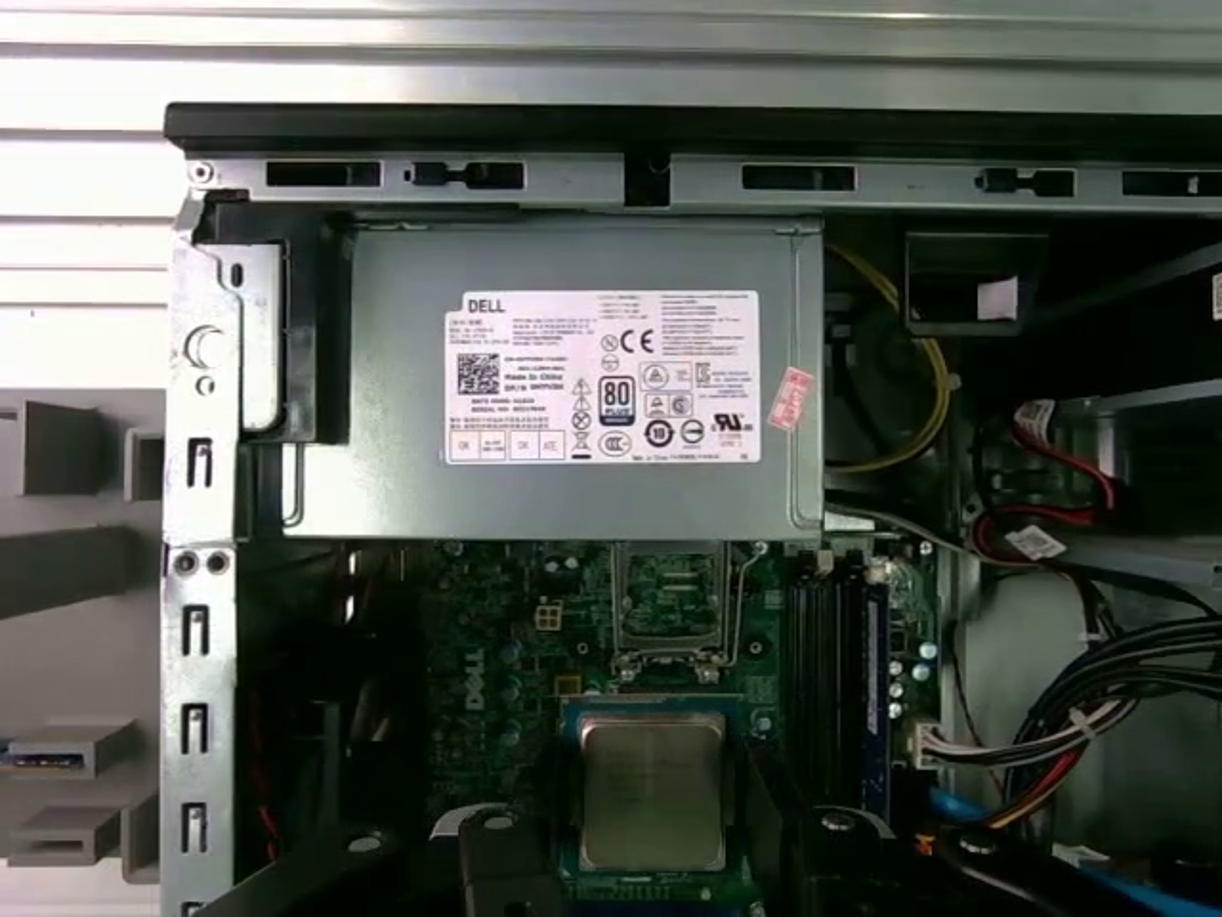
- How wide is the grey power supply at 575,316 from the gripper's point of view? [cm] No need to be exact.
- 11 centimeters
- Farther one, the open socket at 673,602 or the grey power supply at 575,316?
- The open socket
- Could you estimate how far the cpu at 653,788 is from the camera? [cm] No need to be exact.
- 15 centimeters
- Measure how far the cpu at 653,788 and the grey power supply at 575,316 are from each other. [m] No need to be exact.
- 0.11 meters
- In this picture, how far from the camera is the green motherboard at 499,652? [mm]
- 319 millimeters
